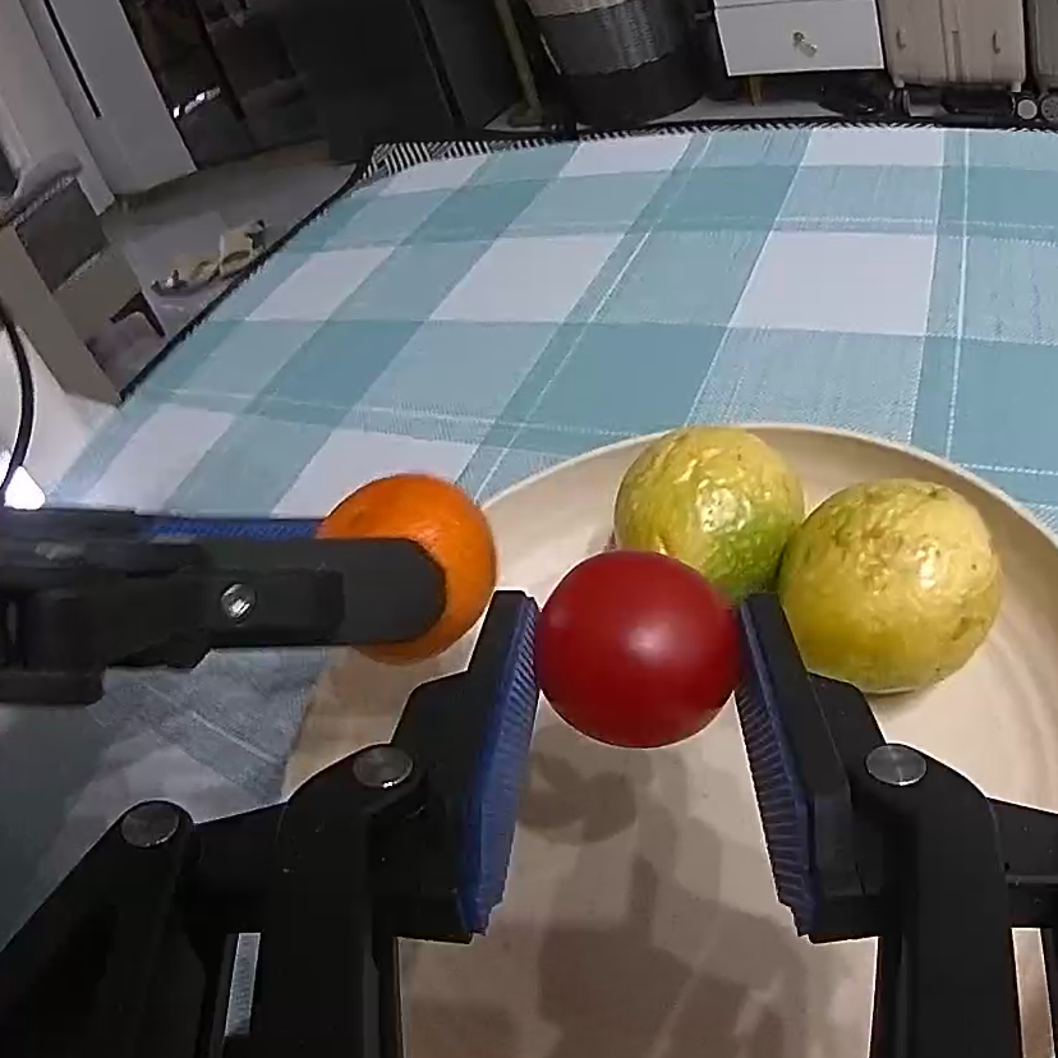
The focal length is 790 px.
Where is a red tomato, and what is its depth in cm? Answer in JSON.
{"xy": [638, 649], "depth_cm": 11.0}
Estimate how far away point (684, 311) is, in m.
0.317
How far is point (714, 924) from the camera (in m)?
0.142
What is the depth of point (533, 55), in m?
1.859
